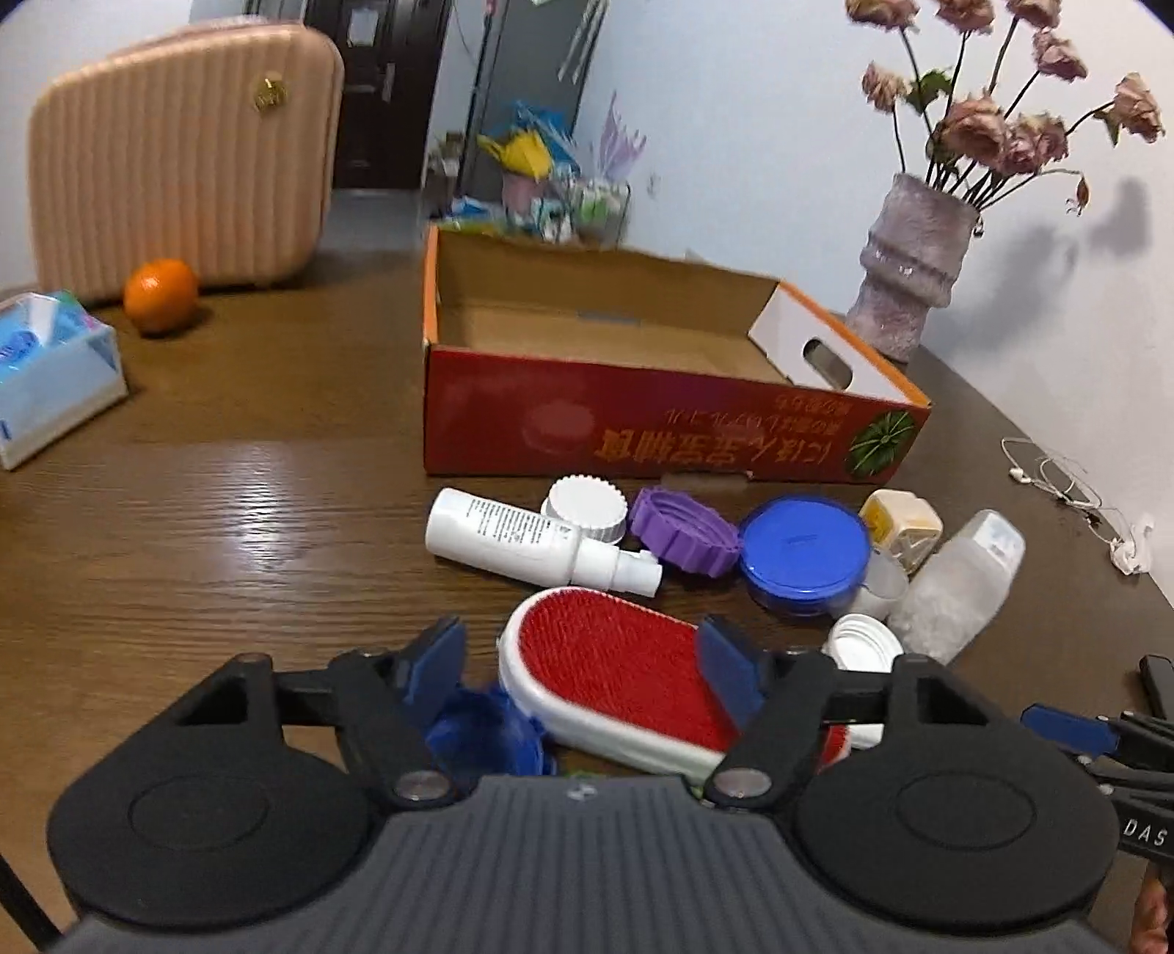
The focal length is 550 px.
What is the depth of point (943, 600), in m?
0.220
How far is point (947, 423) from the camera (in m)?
0.514
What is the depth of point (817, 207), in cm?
101.7
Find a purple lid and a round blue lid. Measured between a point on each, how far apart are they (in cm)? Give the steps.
Purple lid: pixel (683, 529), depth ≈ 23.2 cm
Round blue lid: pixel (803, 550), depth ≈ 24.6 cm
Gap across the image ≈ 6.3 cm
Depth gap = 24.6 - 23.2 = 1.4 cm
Distance = √(gap across the image² + depth gap²) = √(6.3² + 1.4²) = 6.5 cm
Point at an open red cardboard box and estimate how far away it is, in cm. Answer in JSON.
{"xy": [660, 433], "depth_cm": 28.1}
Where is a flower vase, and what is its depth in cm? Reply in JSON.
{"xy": [910, 264], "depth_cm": 54.7}
